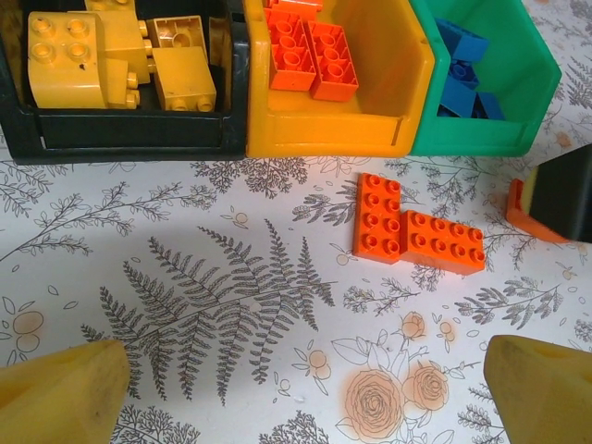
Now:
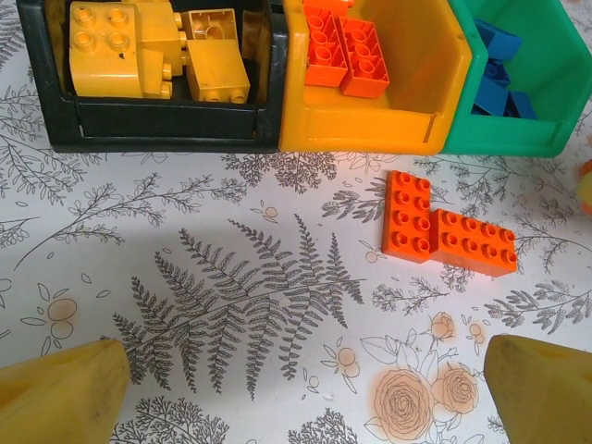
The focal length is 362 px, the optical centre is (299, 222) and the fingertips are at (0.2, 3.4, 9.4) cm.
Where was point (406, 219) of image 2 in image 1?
[375, 221]
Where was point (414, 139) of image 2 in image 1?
[382, 142]
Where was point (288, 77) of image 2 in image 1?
[251, 84]
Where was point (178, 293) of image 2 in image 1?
[147, 302]
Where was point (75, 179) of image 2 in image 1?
[40, 191]
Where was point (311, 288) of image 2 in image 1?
[282, 292]
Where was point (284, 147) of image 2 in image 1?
[251, 153]
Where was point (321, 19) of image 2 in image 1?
[290, 24]
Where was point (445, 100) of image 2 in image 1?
[411, 103]
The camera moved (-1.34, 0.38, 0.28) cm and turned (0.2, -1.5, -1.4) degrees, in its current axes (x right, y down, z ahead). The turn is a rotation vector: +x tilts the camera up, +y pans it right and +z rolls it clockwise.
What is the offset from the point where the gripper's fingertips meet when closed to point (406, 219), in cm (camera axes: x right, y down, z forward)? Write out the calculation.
Match in image 1: (375, 221)
Lens distortion: small
Corrected for the turn = (375, 221) rotated by (-0.2, 1.5, 1.4) degrees = (385, 224)
Shift in x = 385 - 406 = -21 px
Pixels from centre = 385 - 299 = 86 px
Depth = (focal length * move right - pixels from centre * move ahead) / shift = (362 * (-1.34) - 86 * 0.28) / (-21) = (-485.08 - 24.08) / (-21) = -509.16 / (-21) = 24.2 cm
Right of the camera = (x - centre x) * depth / focal length = (406 - 299) * 24.2 / 362 = 7.2 cm
Down from the camera = (y - centre y) * depth / focal length = (219 - 222) * 24.2 / 362 = -0.2 cm
Offset = (right, down, depth) - fingertips = (7.2, -0.2, 24.2) - (0.2, 3.4, 9.4) = (7.0, -3.6, 14.8) cm
Between the fingers? no
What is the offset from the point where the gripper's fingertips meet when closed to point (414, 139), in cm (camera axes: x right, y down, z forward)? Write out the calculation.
Match in image 1: (382, 142)
Lens distortion: small
Corrected for the turn = (382, 142) rotated by (-0.2, 1.5, 1.4) degrees = (394, 145)
Shift in x = 394 - 414 = -20 px
Pixels from centre = 394 - 299 = 95 px
Depth = (focal length * move right - pixels from centre * move ahead) / shift = (362 * (-1.34) - 95 * 0.28) / (-20) = (-485.08 - 26.6) / (-20) = -511.68 / (-20) = 25.6 cm
Right of the camera = (x - centre x) * depth / focal length = (414 - 299) * 25.6 / 362 = 8.1 cm
Down from the camera = (y - centre y) * depth / focal length = (139 - 222) * 25.6 / 362 = -5.9 cm
Offset = (right, down, depth) - fingertips = (8.1, -5.9, 25.6) - (0.2, 3.4, 9.4) = (7.9, -9.3, 16.2) cm
Between the fingers? no
